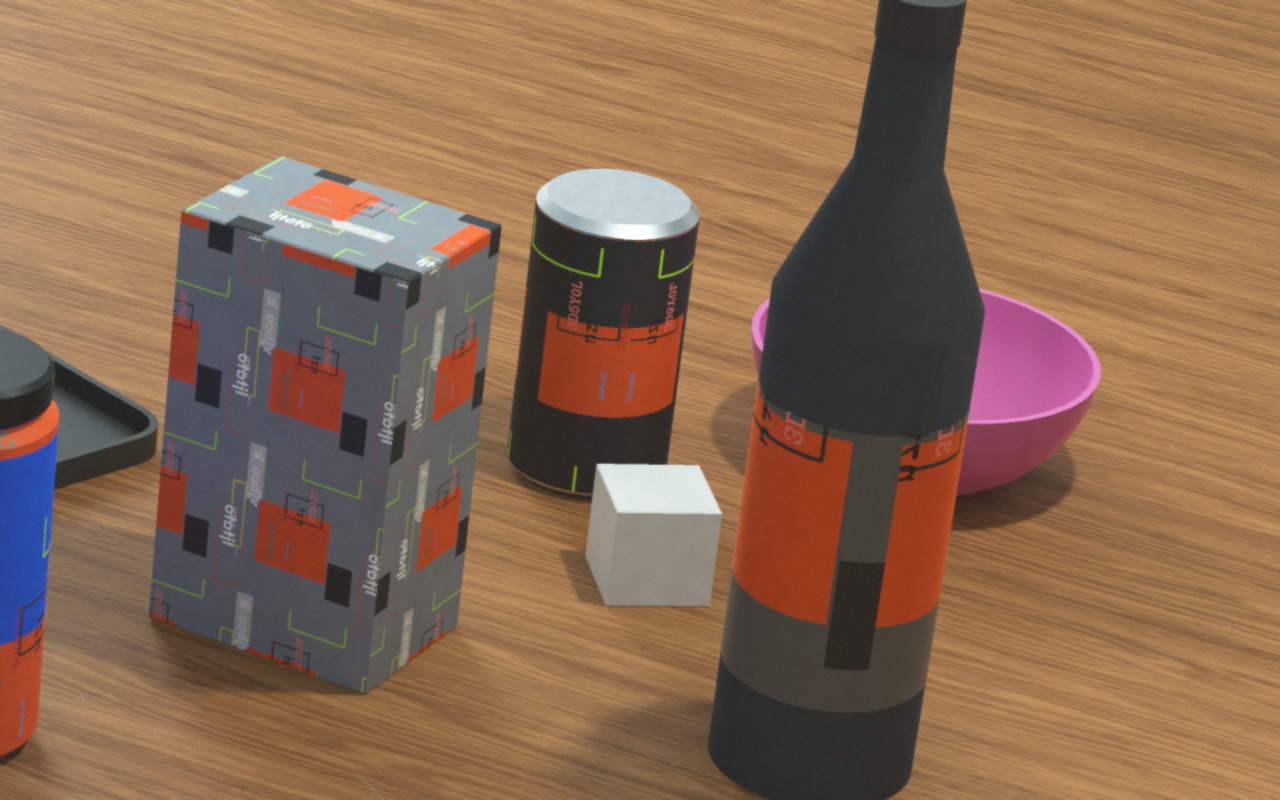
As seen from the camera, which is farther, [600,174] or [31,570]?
[600,174]

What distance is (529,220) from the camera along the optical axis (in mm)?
2150

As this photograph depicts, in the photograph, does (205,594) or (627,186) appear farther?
(627,186)

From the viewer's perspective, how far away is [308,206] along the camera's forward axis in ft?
5.58

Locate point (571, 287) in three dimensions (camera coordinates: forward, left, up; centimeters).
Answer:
(185.0, 2.7, 4.5)

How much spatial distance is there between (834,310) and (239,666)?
0.28 m

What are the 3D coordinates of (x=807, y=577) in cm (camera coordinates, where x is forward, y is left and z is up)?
(164.5, -5.9, -6.3)

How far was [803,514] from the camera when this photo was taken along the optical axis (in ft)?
5.37

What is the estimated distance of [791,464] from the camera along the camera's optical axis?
5.360ft

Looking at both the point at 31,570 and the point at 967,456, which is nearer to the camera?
the point at 31,570

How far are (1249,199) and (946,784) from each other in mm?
646

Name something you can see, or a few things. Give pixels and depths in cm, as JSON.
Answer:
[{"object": "box", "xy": [322, 420], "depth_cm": 168.7}, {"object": "block", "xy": [653, 535], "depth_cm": 179.7}]

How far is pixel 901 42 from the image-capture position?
1584 mm

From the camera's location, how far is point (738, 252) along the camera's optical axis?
84.41 inches

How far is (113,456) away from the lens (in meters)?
1.86

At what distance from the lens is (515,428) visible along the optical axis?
1.90 metres

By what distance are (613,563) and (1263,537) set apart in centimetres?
30.1
